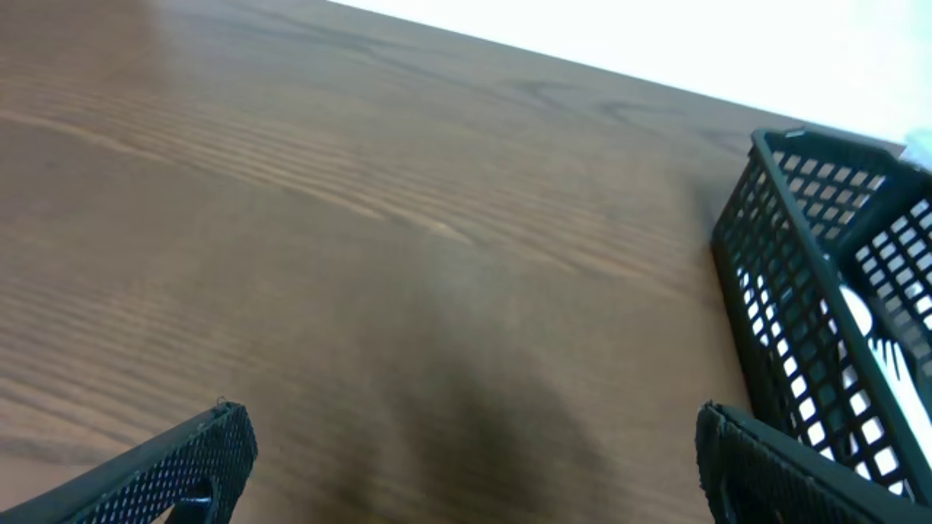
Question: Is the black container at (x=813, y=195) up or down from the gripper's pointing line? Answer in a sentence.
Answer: To aim directly at the black container at (x=813, y=195), the end effector must shift, in its own frame, down.

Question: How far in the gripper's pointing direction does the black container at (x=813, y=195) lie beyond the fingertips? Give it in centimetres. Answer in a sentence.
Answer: Projected onto the approach axis, the distance from the fingertips to the black container at (x=813, y=195) comes to 25.4 cm.

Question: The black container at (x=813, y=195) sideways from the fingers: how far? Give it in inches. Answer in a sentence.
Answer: The horizontal offset in the image from the tool tip to the black container at (x=813, y=195) is 9.8 in to the right.

